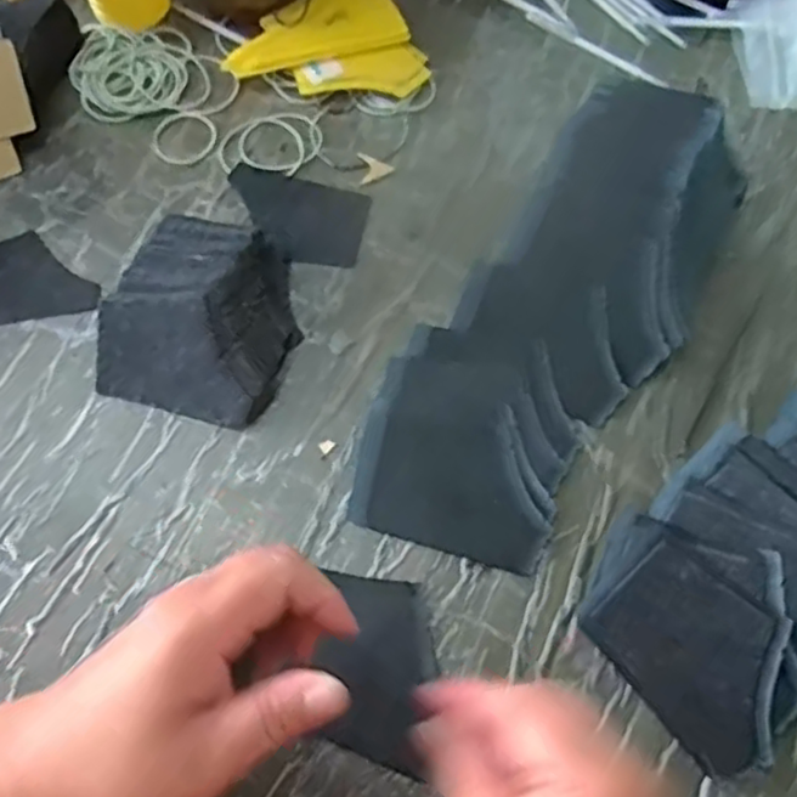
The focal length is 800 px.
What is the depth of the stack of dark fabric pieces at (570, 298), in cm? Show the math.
Edge pixels: (705, 95), (413, 542)
Physical span ~ 29.6 cm
Span in the image = sqrt((705 - 413)**2 + (542 - 95)**2) = 534 px
Depth = focal length * physical span / span in the image = 800 * 29.6 / 534 = 44.3 cm
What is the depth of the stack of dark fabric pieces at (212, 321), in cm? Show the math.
Edge pixels: (198, 218), (200, 420)
Physical span ~ 11.6 cm
Span in the image = sqrt((200 - 198)**2 + (420 - 218)**2) = 202 px
Depth = focal length * physical span / span in the image = 800 * 11.6 / 202 = 45.9 cm
